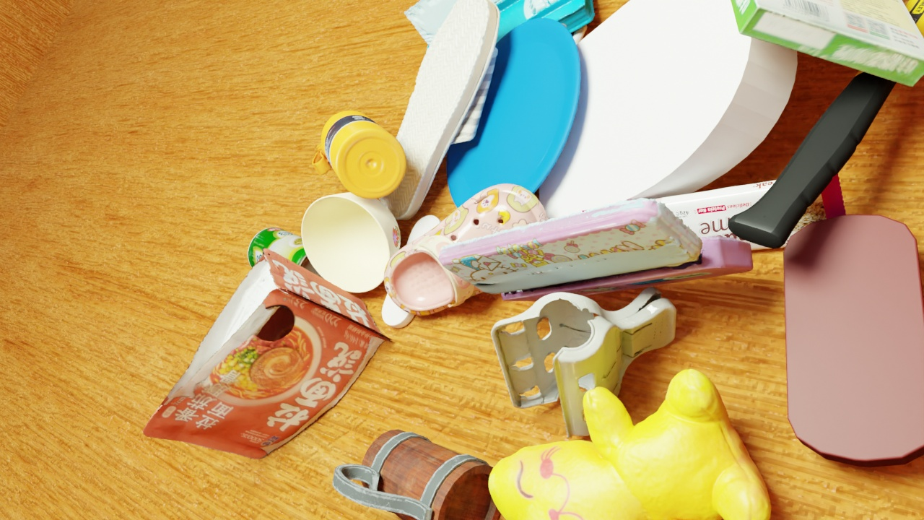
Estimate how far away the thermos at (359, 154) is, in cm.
80.0
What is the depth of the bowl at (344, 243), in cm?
77.6
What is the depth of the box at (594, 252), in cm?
52.5
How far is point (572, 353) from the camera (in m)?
0.474
